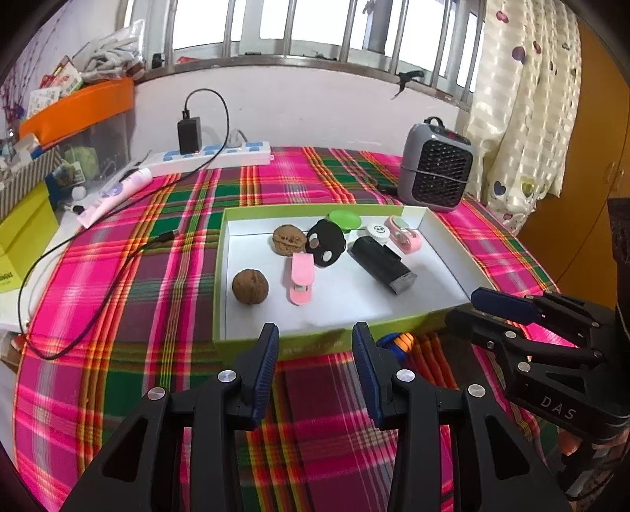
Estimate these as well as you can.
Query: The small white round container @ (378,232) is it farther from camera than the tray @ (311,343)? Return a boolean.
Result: True
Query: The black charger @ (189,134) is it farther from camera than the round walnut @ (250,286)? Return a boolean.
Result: True
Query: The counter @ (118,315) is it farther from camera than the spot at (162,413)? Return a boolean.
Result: True
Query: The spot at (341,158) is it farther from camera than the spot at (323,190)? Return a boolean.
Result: True
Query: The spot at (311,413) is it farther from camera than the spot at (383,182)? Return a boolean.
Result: False
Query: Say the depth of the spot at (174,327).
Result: Approx. 16.4 cm.
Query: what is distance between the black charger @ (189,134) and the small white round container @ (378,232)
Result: Approx. 36.2 cm.
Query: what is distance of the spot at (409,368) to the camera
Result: Approx. 16.3 cm.
